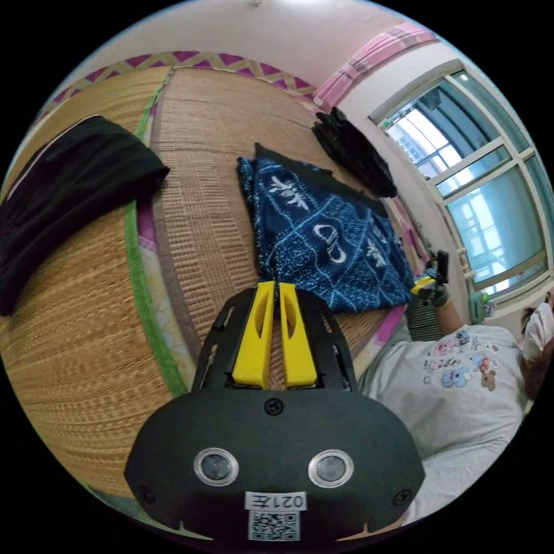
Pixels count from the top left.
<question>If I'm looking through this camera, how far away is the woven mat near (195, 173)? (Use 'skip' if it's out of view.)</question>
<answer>230 mm</answer>
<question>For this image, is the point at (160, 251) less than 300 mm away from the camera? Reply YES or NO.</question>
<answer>YES</answer>
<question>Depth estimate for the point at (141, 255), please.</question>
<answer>164 mm</answer>
